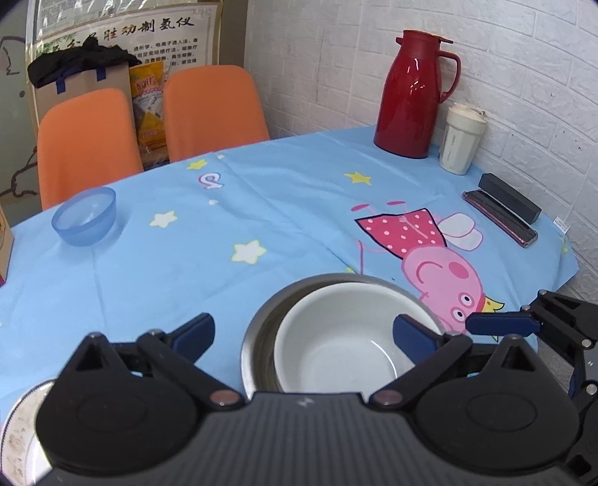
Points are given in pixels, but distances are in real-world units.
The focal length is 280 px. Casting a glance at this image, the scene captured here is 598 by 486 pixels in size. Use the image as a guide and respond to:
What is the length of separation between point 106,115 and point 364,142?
0.74m

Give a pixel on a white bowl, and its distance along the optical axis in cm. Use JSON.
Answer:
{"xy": [336, 337], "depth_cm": 20.8}

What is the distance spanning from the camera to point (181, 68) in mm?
1007

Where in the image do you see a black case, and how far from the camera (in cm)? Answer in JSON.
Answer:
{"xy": [510, 199], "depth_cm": 44.0}

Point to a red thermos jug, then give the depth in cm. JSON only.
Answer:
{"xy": [411, 94], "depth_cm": 49.0}

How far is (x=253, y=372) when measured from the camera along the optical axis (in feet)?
0.51

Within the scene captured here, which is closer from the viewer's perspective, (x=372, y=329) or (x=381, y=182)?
(x=372, y=329)

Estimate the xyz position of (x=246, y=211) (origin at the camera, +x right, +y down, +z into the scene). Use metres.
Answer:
(-0.080, -0.048, 0.350)

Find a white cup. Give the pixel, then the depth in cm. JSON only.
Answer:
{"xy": [461, 138], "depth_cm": 47.9}

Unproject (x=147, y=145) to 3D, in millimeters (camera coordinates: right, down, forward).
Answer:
(-691, -443, 992)

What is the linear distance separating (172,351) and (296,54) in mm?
1084

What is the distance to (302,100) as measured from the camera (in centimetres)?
93.6

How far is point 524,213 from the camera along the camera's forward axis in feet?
1.37

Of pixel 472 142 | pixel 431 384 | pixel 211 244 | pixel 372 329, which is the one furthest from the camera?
pixel 472 142

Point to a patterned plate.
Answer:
(18, 433)

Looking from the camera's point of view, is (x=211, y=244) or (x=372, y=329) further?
(x=211, y=244)

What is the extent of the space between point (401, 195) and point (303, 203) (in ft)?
0.54

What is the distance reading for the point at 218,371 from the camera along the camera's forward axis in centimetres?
19.0

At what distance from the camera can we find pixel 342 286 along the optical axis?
0.650ft

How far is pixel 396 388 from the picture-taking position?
0.06m

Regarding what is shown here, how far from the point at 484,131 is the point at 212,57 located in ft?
4.03

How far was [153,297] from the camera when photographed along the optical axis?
9.20 inches

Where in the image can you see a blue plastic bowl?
(85, 216)
